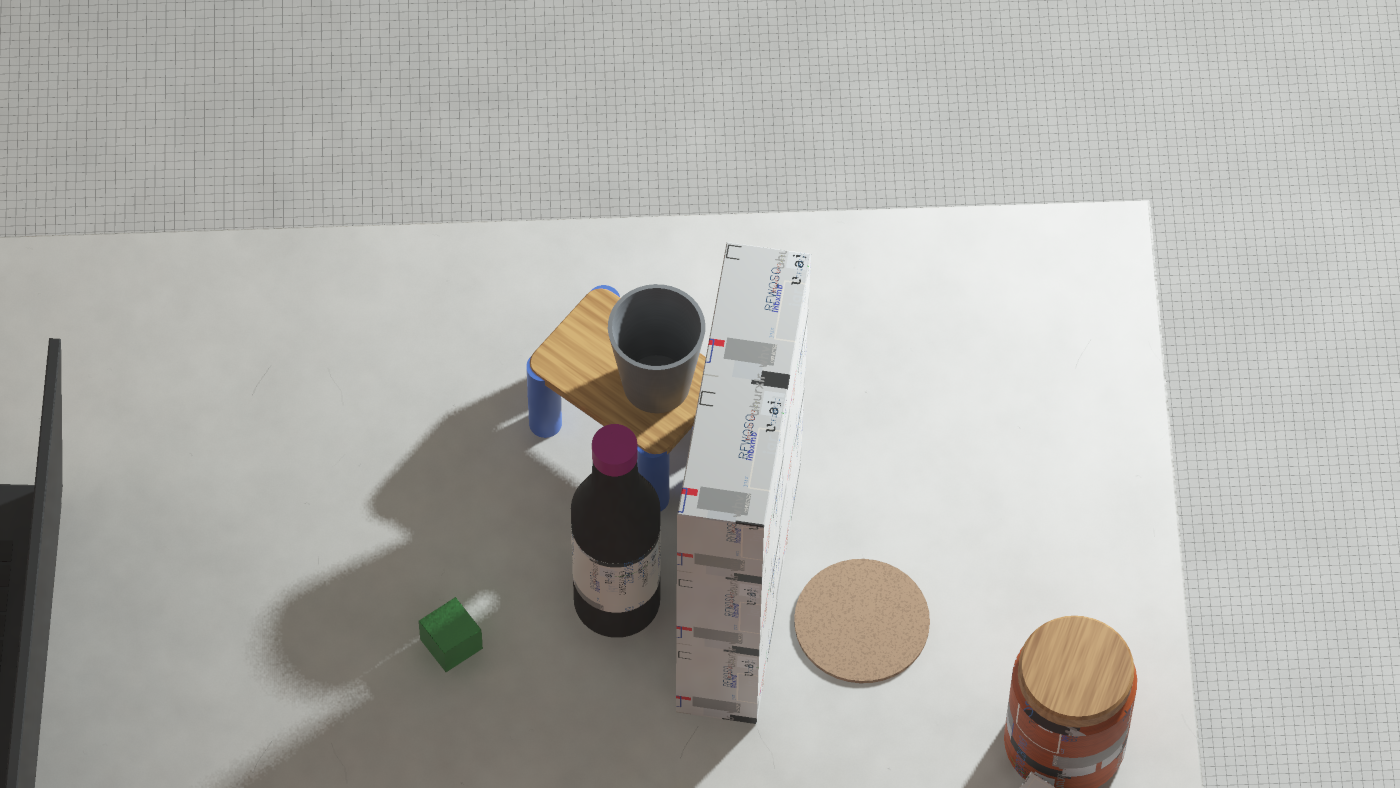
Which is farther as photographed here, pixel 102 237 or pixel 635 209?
pixel 635 209

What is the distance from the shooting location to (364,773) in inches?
144.92

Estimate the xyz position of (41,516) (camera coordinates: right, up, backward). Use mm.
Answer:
(-428, -80, -3519)

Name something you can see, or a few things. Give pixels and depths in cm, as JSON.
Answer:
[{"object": "cube", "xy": [450, 634], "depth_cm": 369.6}, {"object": "coaster", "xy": [862, 621], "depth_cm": 373.3}]

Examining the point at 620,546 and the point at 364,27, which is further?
the point at 364,27

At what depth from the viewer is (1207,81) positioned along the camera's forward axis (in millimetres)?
4776

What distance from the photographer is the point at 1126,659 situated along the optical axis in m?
3.59

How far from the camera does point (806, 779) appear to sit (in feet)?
12.08

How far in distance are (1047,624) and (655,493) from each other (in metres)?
0.28

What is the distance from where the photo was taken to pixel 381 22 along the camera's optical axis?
4.80 meters

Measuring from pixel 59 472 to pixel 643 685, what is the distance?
0.42 meters

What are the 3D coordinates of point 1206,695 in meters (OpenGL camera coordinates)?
(0.420, -0.250, -4.496)

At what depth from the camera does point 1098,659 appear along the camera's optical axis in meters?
3.59

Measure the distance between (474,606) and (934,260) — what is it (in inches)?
16.73

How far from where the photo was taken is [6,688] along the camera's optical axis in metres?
3.70

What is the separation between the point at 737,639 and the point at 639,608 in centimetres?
13.3

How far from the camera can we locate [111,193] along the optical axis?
471.5 cm

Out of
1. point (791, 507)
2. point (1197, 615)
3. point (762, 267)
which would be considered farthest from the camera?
point (1197, 615)
